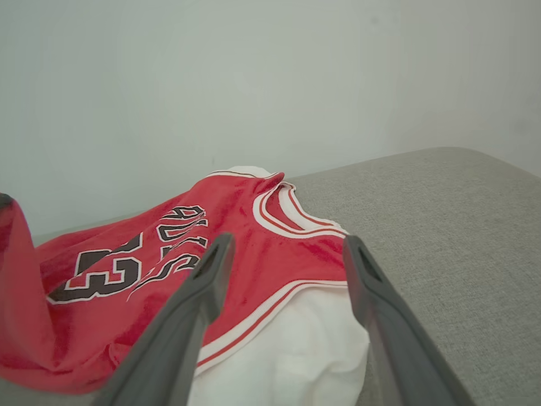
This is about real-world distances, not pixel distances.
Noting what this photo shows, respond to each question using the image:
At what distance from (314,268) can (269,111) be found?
408 millimetres

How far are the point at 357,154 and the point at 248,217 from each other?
1.263 ft

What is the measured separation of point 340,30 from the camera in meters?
0.48

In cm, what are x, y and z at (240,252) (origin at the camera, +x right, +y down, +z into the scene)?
(-2.8, 4.6, 25.8)

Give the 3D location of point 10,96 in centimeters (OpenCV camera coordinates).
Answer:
(-48.0, -19.7, 52.4)

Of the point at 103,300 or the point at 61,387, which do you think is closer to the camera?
the point at 61,387

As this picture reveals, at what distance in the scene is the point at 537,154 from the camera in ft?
2.04

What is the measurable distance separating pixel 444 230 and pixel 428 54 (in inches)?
16.89

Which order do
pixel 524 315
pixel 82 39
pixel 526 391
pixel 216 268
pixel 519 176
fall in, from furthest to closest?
1. pixel 82 39
2. pixel 519 176
3. pixel 524 315
4. pixel 526 391
5. pixel 216 268

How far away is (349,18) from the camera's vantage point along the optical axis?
1.547 ft

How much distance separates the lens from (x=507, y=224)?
232mm

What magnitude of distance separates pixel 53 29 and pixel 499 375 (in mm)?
709

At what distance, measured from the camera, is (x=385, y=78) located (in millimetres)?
522

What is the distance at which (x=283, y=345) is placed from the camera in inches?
6.51

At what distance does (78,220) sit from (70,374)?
1.895 feet

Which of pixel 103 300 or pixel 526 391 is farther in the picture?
pixel 103 300

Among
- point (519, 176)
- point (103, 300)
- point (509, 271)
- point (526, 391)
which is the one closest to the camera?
point (526, 391)

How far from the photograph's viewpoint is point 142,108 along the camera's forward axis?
21.31 inches

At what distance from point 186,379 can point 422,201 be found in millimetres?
290

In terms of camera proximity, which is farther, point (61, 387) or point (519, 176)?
point (519, 176)

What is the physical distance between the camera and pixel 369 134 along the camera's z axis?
0.58m

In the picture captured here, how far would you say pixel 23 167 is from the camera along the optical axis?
591 mm

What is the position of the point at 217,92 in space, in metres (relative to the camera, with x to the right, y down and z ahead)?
(-0.101, -0.208, 0.531)
